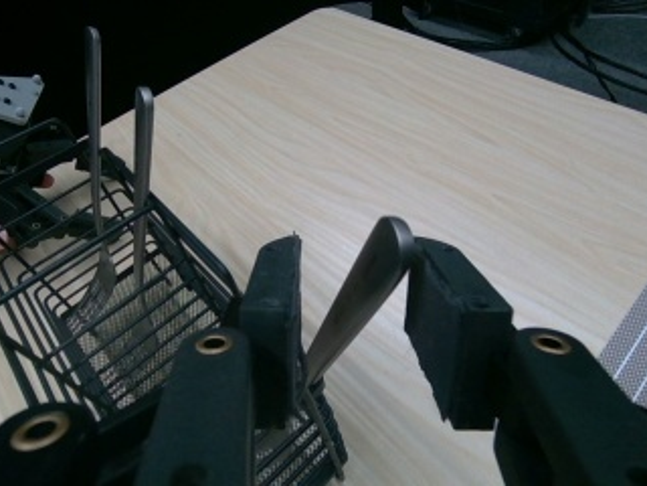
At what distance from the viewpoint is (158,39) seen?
3.445ft

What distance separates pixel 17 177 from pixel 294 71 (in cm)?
31.3

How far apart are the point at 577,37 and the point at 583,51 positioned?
0.104 m

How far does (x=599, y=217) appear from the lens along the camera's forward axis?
33.0 cm

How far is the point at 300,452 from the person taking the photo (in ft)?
0.769

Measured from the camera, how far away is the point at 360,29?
1.815 ft

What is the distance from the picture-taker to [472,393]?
0.076m

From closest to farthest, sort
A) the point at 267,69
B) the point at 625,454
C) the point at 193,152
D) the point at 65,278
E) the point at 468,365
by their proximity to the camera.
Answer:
the point at 625,454 → the point at 468,365 → the point at 65,278 → the point at 193,152 → the point at 267,69

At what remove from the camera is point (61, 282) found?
346 mm

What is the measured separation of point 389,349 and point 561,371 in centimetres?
22.7

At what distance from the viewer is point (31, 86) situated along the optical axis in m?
0.320

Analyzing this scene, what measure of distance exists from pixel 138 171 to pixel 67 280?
0.234 meters

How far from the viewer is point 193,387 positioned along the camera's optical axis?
6.0 cm

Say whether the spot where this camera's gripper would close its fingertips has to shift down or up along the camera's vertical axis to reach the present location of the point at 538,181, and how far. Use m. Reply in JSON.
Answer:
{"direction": "up", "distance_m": 0.057}

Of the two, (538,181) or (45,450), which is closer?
(45,450)

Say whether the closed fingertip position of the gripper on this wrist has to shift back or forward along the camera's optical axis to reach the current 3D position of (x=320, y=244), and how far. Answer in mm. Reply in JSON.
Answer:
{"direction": "forward", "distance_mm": 232}

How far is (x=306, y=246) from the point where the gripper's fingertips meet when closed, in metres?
0.232

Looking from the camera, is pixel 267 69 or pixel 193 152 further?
pixel 267 69

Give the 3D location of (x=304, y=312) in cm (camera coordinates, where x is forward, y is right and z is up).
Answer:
(30.5, -1.3, -4.8)

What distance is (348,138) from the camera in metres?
0.421

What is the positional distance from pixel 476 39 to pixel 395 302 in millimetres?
1597

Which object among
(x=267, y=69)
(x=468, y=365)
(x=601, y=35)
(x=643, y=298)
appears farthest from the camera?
(x=601, y=35)

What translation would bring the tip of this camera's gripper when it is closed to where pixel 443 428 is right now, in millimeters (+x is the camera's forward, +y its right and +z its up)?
(138, 61, -99)

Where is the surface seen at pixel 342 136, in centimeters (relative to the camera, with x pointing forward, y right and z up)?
(42.4, 1.8, 10.2)

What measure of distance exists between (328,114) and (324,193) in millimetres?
114

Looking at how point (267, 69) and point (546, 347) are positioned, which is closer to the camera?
point (546, 347)

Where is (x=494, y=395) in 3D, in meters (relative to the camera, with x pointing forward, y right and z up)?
(0.076, 0.029, -0.026)
